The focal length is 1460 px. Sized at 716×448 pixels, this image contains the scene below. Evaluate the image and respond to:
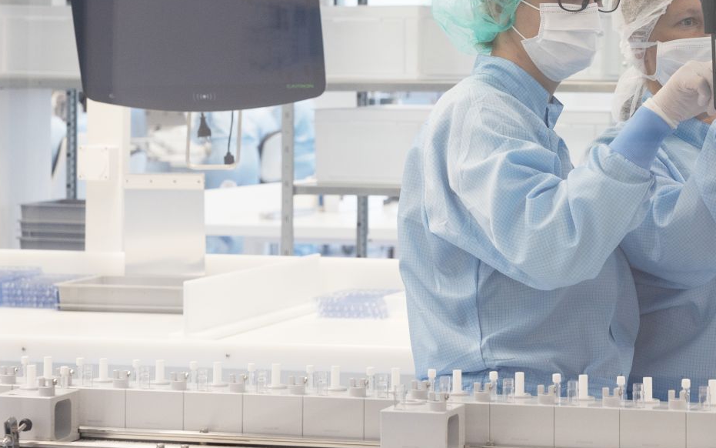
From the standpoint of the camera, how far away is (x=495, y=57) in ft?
6.73

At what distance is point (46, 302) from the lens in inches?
142

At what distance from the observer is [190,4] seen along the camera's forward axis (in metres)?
3.02

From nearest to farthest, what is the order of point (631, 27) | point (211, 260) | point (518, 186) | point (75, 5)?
point (518, 186) → point (631, 27) → point (75, 5) → point (211, 260)

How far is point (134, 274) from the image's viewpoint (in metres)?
3.56

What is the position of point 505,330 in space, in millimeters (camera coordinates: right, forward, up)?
(194, 1919, -141)

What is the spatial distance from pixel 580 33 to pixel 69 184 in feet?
15.7

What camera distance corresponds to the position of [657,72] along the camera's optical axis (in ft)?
7.03

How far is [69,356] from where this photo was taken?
10.1 feet

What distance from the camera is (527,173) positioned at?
1802 mm

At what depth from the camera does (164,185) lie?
3400mm

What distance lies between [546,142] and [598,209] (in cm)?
31

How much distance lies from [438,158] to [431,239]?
0.37 feet

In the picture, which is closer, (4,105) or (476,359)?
(476,359)

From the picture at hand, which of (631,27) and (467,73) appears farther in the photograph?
(467,73)

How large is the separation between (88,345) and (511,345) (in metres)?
1.34

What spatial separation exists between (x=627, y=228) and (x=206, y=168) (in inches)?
70.7

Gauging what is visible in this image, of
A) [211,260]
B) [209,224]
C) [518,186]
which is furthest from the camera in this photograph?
[209,224]

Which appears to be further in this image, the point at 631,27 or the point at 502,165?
the point at 631,27

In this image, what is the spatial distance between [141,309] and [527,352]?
1699 mm

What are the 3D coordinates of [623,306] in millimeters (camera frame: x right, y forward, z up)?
(367, 2005, -115)

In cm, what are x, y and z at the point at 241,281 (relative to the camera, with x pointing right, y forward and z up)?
(-26, 327, -13)

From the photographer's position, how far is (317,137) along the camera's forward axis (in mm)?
4738
